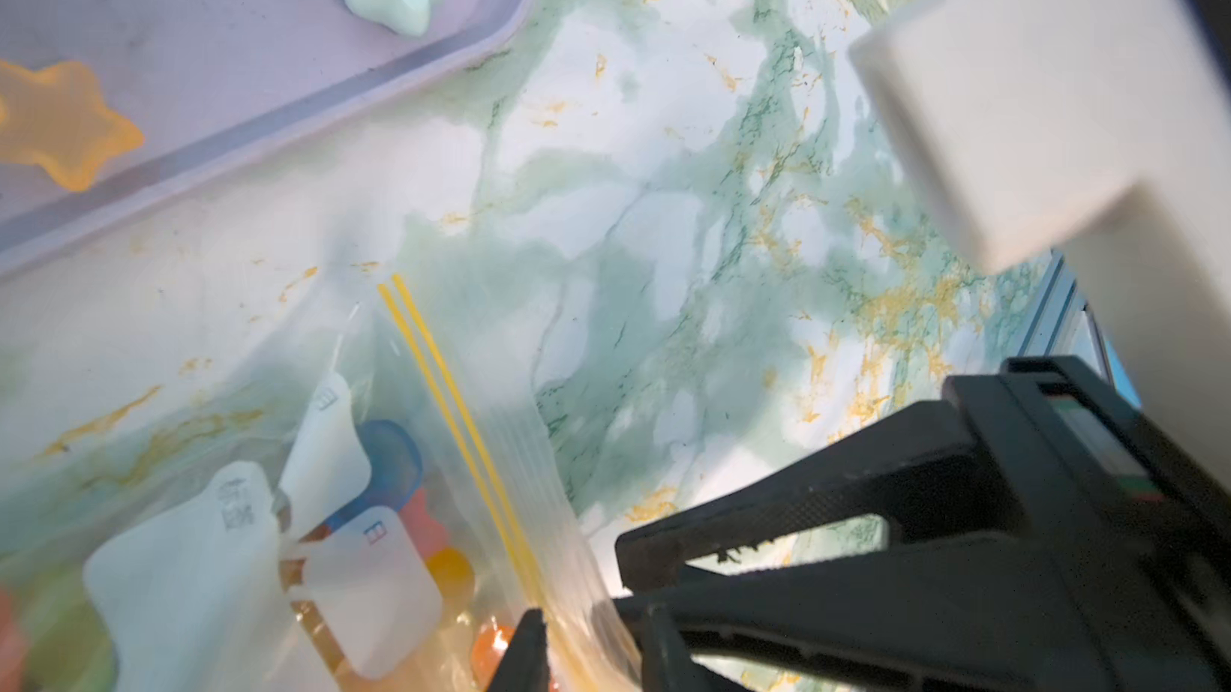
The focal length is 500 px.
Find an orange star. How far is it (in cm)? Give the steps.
Position in the image: (49, 122)
Opposite edges: (53, 179), (58, 63)
Span in the image = sqrt((58 - 53)^2 + (179 - 63)^2) = 116 px
Actual span: about 2.0 cm
Distance from the camera = focal length * actual span / span in the image = 500 * 2.0 / 116 = 8.6 cm
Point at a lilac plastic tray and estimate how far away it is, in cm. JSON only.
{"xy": [208, 22], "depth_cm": 10.3}
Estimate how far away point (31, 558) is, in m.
0.088
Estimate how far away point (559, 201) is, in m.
0.151
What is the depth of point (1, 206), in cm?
8.5
